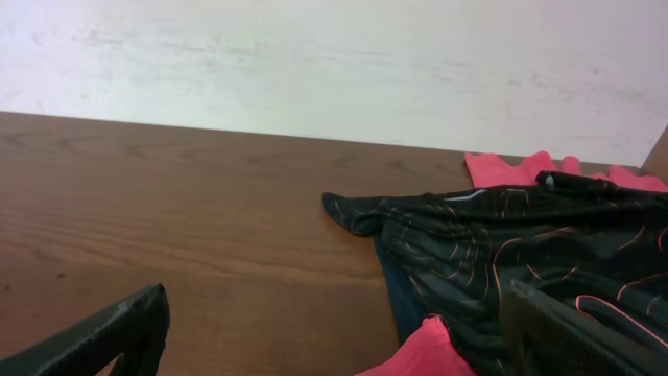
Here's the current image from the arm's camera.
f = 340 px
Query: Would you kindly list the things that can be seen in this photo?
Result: There is a brown wood-grain surface, a pale wall, dark green and pinkish-red fabric, and dark gripper fingers at the lower edges.
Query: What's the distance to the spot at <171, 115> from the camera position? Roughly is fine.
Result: around 596 millimetres
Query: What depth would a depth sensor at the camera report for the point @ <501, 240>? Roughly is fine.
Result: around 371 millimetres
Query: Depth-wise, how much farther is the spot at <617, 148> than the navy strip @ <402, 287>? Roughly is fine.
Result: around 273 millimetres
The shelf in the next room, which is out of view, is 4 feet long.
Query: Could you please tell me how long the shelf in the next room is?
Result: 4 feet
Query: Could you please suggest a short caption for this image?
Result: Rumpled fabric on a wooden tabletop
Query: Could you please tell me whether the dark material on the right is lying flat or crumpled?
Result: Crumpled
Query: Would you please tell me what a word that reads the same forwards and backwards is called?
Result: A palindrome
